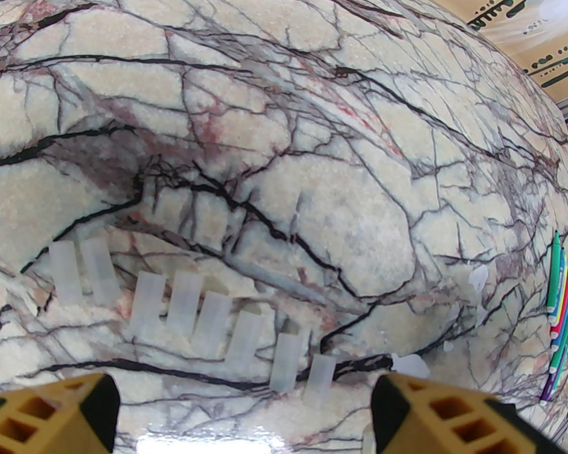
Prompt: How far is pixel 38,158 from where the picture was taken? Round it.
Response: About 16 centimetres.

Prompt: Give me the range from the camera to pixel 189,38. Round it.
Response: 21 centimetres.

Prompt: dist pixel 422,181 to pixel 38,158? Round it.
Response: Somewhere around 28 centimetres.

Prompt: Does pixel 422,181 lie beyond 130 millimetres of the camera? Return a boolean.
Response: True

